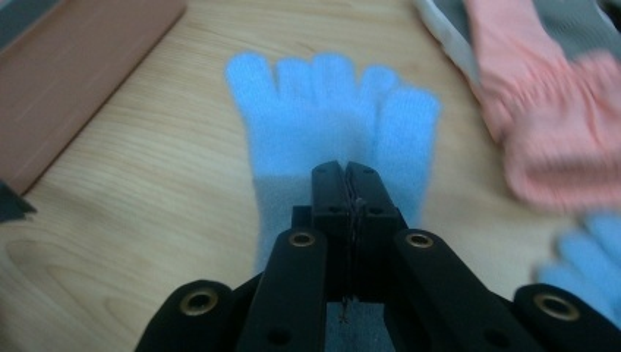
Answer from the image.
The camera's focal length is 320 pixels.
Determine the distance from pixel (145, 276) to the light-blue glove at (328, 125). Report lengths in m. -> 0.137
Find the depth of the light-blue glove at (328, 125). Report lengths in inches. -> 7.2
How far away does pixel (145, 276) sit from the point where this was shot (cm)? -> 18.3
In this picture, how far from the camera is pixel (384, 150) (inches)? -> 6.8
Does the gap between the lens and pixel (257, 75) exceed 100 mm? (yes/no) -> yes
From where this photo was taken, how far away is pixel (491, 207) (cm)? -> 17.6
